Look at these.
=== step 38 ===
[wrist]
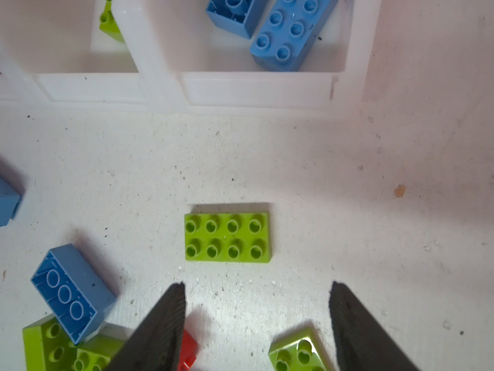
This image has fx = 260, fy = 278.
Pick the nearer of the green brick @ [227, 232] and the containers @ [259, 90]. The containers.
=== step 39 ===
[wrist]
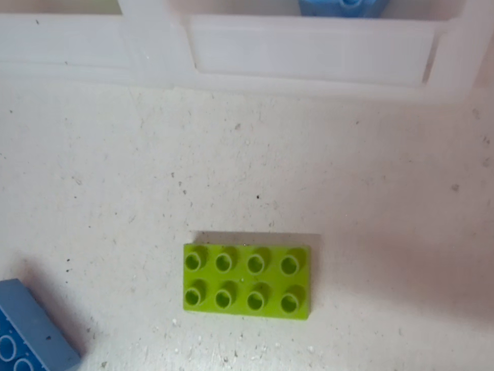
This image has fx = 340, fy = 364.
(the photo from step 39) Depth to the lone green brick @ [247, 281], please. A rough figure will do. About 6in.
